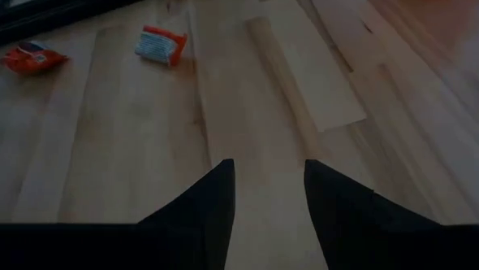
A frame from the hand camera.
Query: Which way should someone move the orange candy wrapper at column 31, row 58 so it appears centred left-to-right in the photo, with the camera unchanged?
Result: right
Query: Would the fingertips overshoot the orange candy wrapper if the gripper advanced 5 in?
Result: nope
